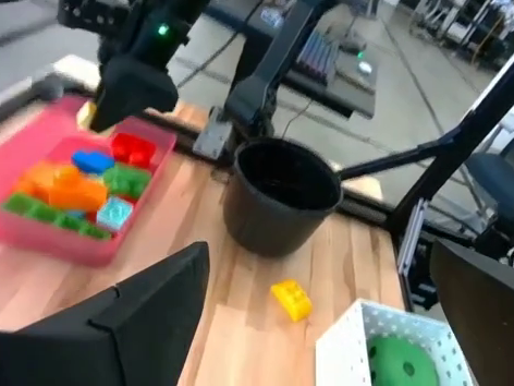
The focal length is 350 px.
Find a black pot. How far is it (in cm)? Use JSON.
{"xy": [284, 184], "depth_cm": 62.9}
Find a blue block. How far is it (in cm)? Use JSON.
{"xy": [94, 161], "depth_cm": 52.5}
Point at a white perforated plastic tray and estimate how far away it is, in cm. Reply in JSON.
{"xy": [345, 370], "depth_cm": 39.2}
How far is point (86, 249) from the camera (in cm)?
41.4
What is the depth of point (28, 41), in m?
2.246
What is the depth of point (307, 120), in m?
2.782
